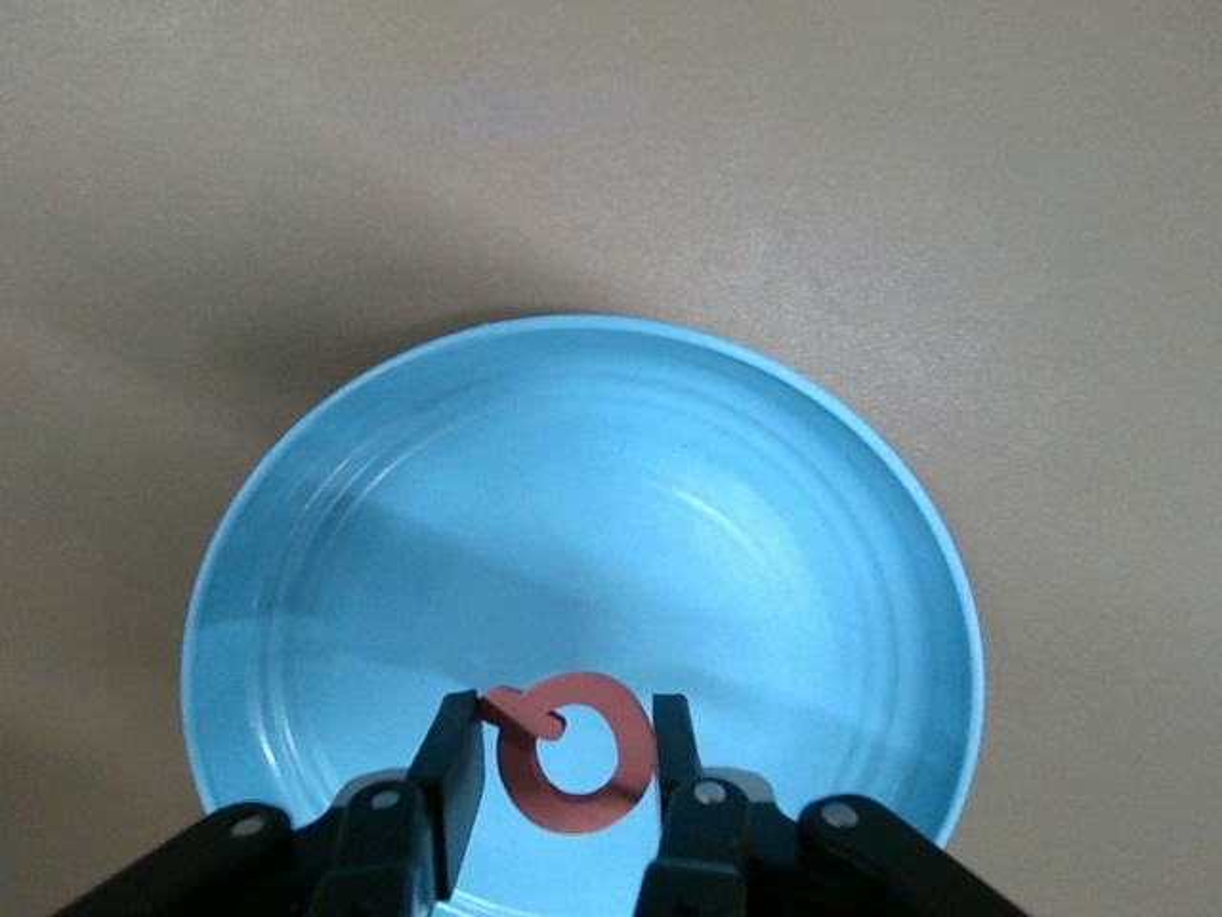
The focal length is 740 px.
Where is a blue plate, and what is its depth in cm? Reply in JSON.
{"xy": [537, 497], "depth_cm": 18.7}
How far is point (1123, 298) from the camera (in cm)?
18.5
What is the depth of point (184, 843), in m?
0.104
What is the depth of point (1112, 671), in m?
0.205
